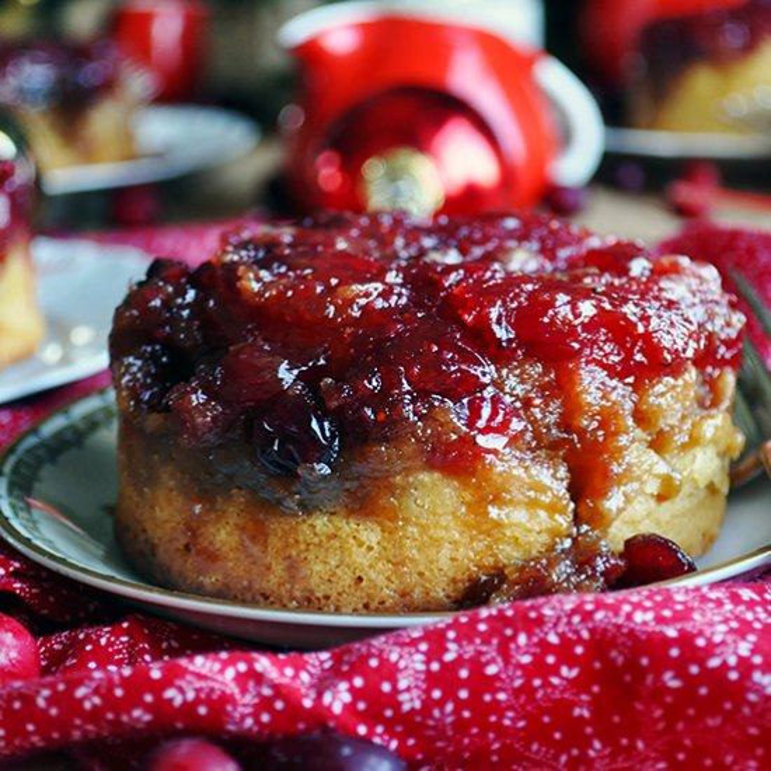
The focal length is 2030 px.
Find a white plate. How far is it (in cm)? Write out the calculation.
Position in the image: (164, 150)
Edges: (44, 189), (251, 122)
Apparent size = √((251 − 44)² + (189 − 122)²) = 218 px
True size ≈ 8.3 cm
Distance from the camera = focal length × true size / apparent size = 2030 × 8.3 / 218 = 77.3 cm
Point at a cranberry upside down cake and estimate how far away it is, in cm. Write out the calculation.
Position in the image: (419, 411)
Edges: (122, 433), (733, 383)
Apparent size = √((733 − 122)² + (433 − 383)²) = 613 px
True size ≈ 11.7 cm
Distance from the camera = focal length × true size / apparent size = 2030 × 11.7 / 613 = 38.7 cm
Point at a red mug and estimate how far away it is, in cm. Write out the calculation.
Position in the image: (431, 115)
Edges: (299, 96), (602, 140)
Apparent size = √((602 − 299)² + (140 − 96)²) = 306 px
True size ≈ 9.8 cm
Distance from the camera = focal length × true size / apparent size = 2030 × 9.8 / 306 = 65.0 cm
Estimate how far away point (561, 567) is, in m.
0.39
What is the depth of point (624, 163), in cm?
75.3
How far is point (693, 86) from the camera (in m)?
0.75
